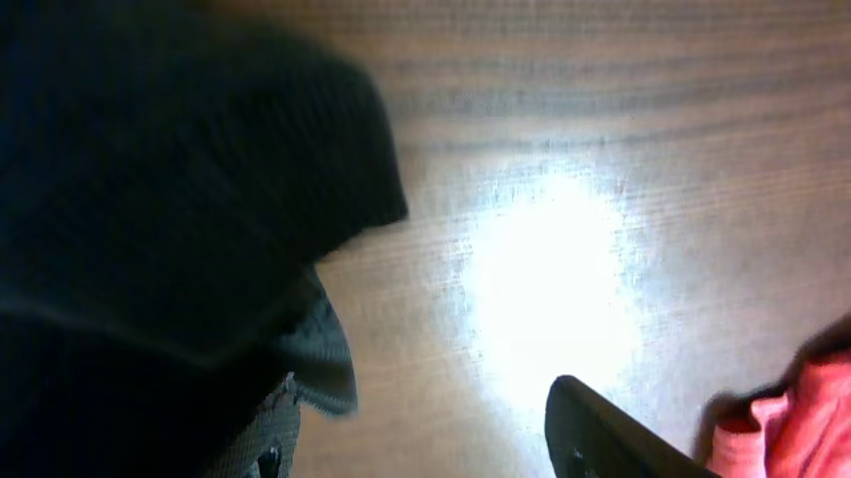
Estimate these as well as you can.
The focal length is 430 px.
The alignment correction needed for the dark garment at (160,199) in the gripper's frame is six centimetres left and four centimetres up.
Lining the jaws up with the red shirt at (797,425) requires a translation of eighteen centimetres right and ten centimetres down.
